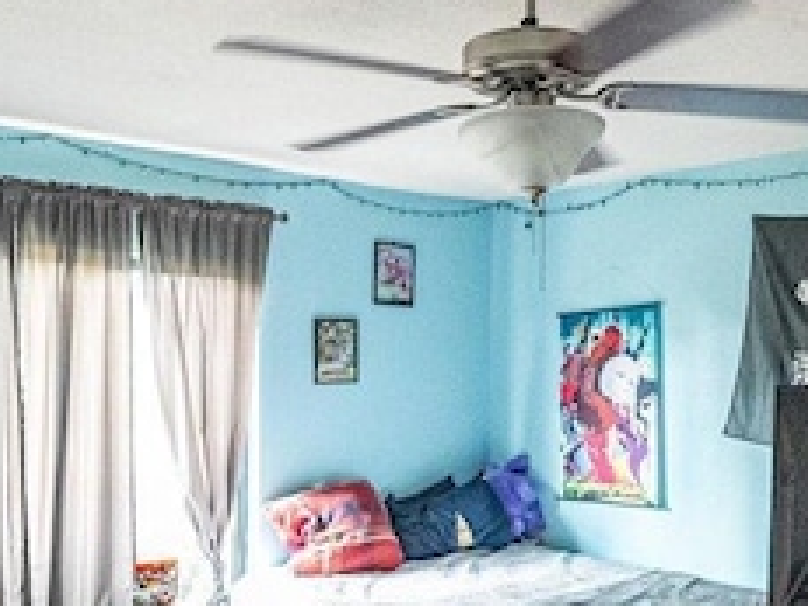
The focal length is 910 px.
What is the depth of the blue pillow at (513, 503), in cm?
430.9
